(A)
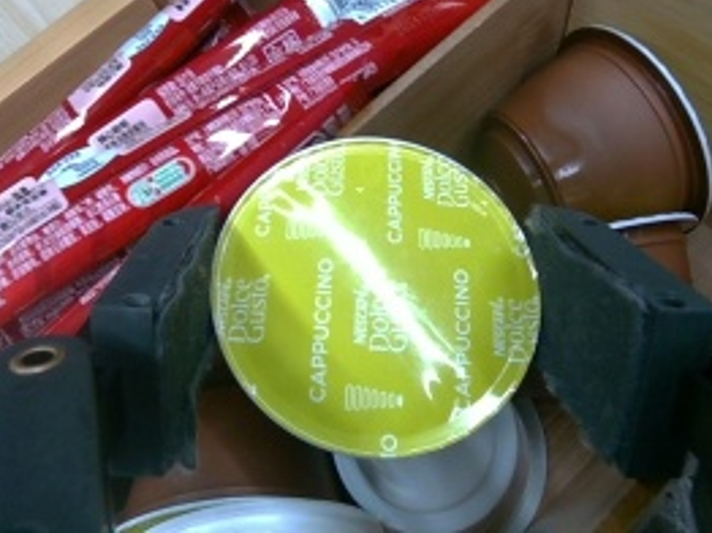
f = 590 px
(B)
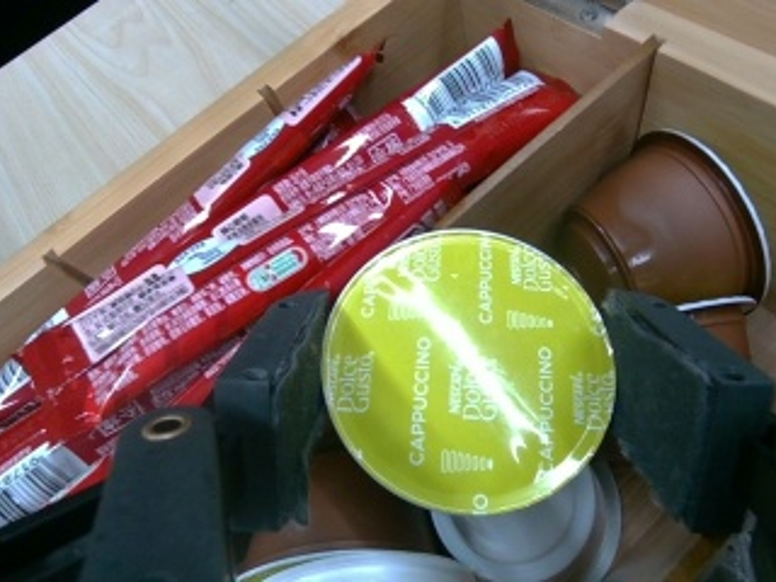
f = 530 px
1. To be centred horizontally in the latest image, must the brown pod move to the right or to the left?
Left
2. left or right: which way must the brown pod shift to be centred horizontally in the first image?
Left
